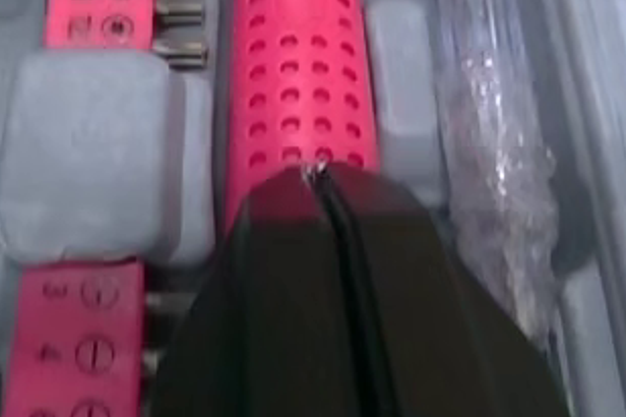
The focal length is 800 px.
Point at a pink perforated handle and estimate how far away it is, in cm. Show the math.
Pixel: (299, 62)
Edge pixels: (232, 21), (362, 21)
Size in pixels = 362 - 232 = 130 px
Real size: about 2.0 cm
Depth = focal length * real size / size in pixels = 800 * 2.0 / 130 = 12.3 cm
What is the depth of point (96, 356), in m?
0.10
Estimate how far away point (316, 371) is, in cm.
6.1
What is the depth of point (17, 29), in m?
0.13
